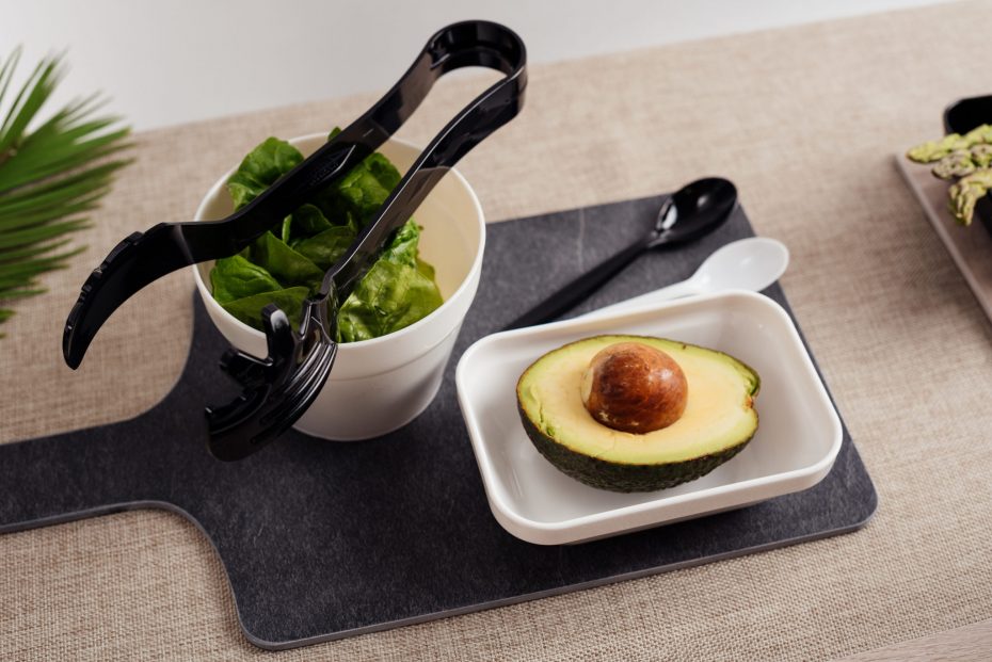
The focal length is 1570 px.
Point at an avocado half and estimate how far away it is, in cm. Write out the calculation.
Location: (629, 451)
Edge pixels: (521, 419), (755, 417)
Apparent span = √((755 − 521)² + (419 − 417)²) = 234 px
Real span ≈ 9.2 cm
Depth = focal length × real span ÷ apparent span = 1570 × 9.2 ÷ 234 = 61.7 cm
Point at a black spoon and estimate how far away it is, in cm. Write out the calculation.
Location: (665, 232)
Edge pixels: (505, 328), (733, 186)
Apparent span = √((733 − 505)² + (328 − 186)²) = 269 px
Real span ≈ 12.9 cm
Depth = focal length × real span ÷ apparent span = 1570 × 12.9 ÷ 269 = 75.3 cm
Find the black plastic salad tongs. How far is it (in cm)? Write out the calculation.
Location: (292, 190)
Edge pixels: (72, 366), (516, 36)
Apparent span = √((516 − 72)² + (366 − 36)²) = 553 px
Real span ≈ 21.5 cm
Depth = focal length × real span ÷ apparent span = 1570 × 21.5 ÷ 553 = 61.0 cm
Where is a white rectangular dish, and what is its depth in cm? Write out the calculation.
Location: (728, 486)
Edge pixels: (475, 448), (827, 397)
Apparent span = √((827 − 475)² + (448 − 397)²) = 356 px
Real span ≈ 14.8 cm
Depth = focal length × real span ÷ apparent span = 1570 × 14.8 ÷ 356 = 65.3 cm
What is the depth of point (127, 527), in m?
0.662
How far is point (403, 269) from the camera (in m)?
0.628
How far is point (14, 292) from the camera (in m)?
0.742
